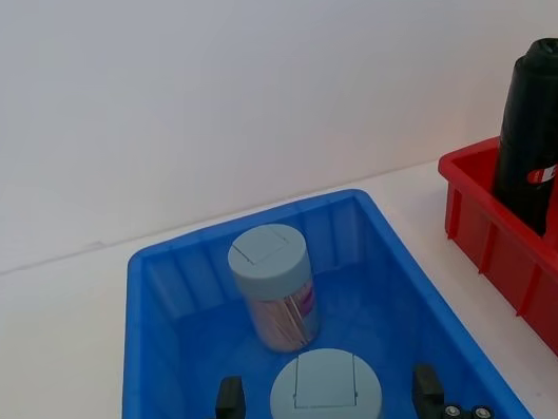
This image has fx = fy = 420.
<question>Jaw opening for the pale blue lid at (268,258)? [mm]</question>
<answer>44 millimeters.</answer>
<question>Please report the distance between the lens and the black roll at (552,105). [mm]</question>
<answer>231 millimeters.</answer>
<question>The pale blue lid at (268,258) is how far from the camera? [mm]</question>
<answer>243 millimeters.</answer>
<question>Depth reading at the blue box? [mm]</question>
<answer>306 millimeters.</answer>
